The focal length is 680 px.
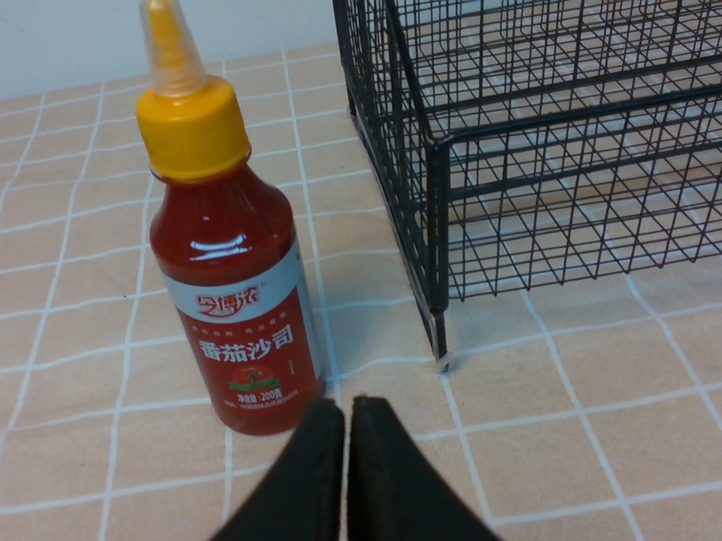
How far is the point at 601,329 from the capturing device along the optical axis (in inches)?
12.07

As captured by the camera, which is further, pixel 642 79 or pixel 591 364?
pixel 642 79

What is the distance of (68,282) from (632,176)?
12.39 inches

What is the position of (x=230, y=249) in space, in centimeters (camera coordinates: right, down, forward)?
(-4.1, -0.7, 21.3)

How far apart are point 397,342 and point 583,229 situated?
121 mm

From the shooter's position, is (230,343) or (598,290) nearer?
(230,343)

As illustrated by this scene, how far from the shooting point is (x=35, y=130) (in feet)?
1.62

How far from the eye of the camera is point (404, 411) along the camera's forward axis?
0.28 m

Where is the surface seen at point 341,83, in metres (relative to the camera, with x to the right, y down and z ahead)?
(-0.015, -0.139, 0.505)

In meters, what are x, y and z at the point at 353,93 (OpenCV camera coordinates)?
(-0.005, -0.111, 0.425)

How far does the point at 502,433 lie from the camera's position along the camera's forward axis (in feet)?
0.89

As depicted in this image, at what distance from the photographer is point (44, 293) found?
36.0 centimetres

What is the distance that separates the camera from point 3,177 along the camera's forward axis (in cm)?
45.1

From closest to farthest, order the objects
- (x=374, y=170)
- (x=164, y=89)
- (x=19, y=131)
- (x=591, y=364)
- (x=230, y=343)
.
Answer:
(x=164, y=89) < (x=230, y=343) < (x=591, y=364) < (x=374, y=170) < (x=19, y=131)

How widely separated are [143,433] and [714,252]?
279 millimetres

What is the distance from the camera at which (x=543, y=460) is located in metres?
0.26

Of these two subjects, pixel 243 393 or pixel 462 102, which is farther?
pixel 462 102

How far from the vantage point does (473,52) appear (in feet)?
1.62

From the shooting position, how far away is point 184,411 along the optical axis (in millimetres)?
294

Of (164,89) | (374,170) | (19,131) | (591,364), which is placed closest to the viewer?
(164,89)

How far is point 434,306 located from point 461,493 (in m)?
0.07

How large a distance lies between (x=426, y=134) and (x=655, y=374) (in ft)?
0.49

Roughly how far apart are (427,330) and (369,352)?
28 millimetres
